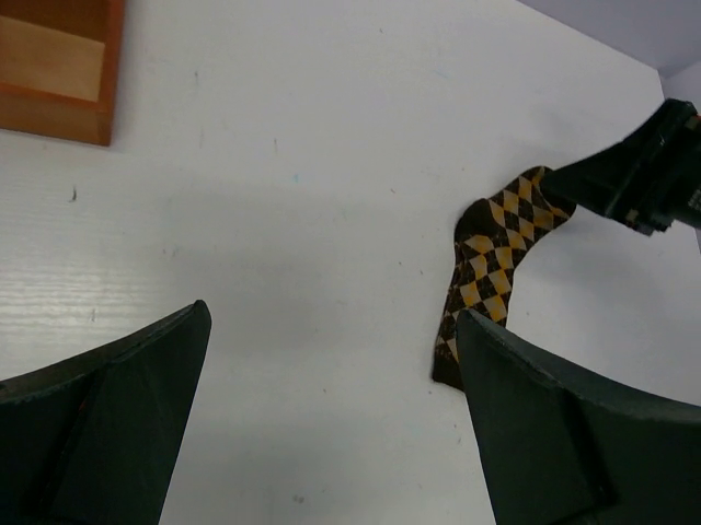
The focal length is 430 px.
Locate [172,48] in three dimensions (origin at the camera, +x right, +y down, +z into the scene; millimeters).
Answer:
(-151, -186, 364)

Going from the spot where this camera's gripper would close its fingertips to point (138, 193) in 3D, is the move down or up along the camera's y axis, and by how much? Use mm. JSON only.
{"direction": "up", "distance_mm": 73}

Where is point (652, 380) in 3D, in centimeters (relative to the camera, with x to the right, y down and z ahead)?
(40.8, 15.5, 57.0)

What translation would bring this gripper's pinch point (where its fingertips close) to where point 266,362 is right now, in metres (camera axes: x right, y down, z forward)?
(-0.060, 0.060, 0.194)

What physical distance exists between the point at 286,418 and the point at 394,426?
102 mm

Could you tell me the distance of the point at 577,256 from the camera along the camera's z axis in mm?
553

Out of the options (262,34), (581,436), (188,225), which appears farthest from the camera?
(262,34)

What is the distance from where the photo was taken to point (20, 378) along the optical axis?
8.4cm

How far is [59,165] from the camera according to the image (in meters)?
0.306

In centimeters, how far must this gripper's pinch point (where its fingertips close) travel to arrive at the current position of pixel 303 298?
22.3

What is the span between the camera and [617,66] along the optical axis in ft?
2.334

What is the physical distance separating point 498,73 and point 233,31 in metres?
0.348

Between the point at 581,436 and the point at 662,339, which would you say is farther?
the point at 662,339

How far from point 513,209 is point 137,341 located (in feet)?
1.517

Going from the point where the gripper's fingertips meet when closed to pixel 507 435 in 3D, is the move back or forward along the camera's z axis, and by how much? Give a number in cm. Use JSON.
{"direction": "back", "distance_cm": 4.7}

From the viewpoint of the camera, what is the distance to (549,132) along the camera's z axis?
58.2 cm

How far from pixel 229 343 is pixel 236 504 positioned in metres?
0.117

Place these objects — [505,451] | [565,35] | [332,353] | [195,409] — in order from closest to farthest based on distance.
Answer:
1. [505,451]
2. [195,409]
3. [332,353]
4. [565,35]

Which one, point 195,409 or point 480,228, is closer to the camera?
point 195,409

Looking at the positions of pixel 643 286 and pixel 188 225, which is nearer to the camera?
pixel 188 225

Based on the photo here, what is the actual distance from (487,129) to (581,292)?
0.237 metres

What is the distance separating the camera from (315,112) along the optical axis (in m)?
0.417

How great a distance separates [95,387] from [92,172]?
287 millimetres

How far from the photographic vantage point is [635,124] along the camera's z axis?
0.698m

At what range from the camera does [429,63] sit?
505 mm

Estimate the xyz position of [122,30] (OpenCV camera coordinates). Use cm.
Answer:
(-16.8, -17.5, 31.4)

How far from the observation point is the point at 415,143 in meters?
0.466
